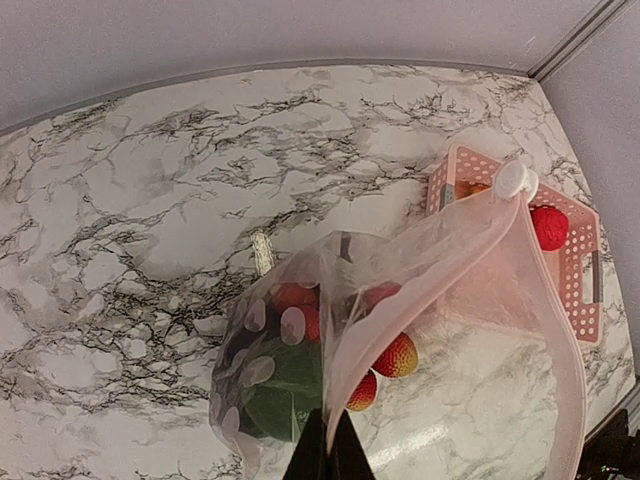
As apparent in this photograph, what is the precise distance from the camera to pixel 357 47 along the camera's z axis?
1.547 ft

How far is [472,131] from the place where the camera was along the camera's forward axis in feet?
1.618

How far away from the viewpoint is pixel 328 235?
1.266 feet

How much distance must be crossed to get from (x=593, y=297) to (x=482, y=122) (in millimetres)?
334

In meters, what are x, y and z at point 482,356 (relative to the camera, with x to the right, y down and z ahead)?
(0.206, 0.145, 0.398)

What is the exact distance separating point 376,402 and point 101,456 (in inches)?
12.93

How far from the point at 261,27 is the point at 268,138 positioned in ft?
0.535

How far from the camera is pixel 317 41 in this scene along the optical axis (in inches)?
17.41

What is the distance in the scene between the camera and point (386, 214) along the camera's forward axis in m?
0.418

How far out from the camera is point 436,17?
430 mm

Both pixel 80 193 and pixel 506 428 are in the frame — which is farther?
pixel 506 428

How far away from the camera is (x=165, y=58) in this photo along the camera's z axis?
1.258ft

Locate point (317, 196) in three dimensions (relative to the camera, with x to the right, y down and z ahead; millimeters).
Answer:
(-11, -60, 404)

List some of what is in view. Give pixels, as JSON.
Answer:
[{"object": "zip-top bag", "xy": [450, 290]}]

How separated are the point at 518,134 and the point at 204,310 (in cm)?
57.9

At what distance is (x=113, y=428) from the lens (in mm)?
286

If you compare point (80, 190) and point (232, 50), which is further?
point (232, 50)

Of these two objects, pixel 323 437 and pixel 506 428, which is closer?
pixel 323 437
